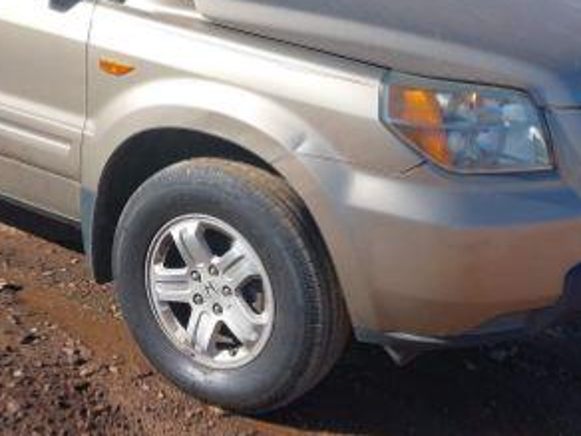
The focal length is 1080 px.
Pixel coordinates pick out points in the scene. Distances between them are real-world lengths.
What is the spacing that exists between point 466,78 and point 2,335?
5.99 feet

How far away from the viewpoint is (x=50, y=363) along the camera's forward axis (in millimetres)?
3553

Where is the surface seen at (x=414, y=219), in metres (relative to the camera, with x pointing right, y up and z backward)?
(0.32, 0.00, -2.89)

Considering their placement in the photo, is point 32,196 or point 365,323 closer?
point 365,323

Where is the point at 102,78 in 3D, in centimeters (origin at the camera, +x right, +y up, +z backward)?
(-60, 44, -336)

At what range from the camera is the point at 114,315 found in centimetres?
394

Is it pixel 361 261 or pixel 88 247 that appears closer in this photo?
pixel 361 261

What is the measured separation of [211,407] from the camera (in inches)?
134

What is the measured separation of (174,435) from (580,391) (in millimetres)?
1356

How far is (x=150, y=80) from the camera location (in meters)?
3.25

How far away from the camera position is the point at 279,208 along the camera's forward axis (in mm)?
3044

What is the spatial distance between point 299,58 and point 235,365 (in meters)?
0.94

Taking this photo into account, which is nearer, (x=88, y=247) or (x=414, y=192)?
(x=414, y=192)

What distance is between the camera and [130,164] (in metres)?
3.49

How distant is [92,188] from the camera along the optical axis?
3.50m

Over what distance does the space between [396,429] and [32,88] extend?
1.60 metres

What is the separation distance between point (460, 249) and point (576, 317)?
1.59 feet

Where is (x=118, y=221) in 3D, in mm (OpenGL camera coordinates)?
(-563, -15, -3510)

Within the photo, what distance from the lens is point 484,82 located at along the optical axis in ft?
9.73

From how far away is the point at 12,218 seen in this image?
4747 mm

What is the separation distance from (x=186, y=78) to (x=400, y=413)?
125 centimetres
